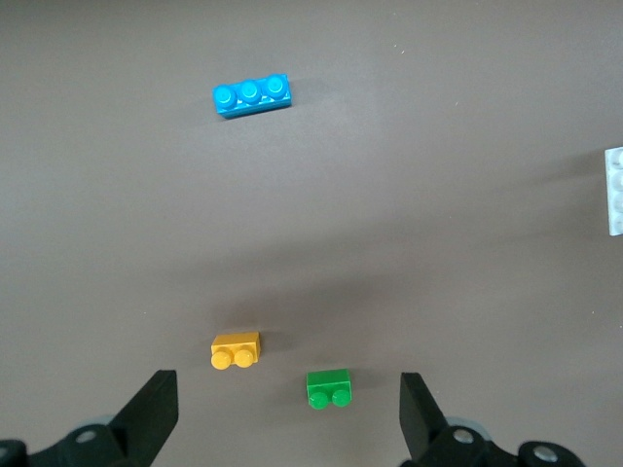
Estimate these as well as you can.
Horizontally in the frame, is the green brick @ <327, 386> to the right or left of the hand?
right

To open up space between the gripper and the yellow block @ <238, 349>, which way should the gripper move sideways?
right

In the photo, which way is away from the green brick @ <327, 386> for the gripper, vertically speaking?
up

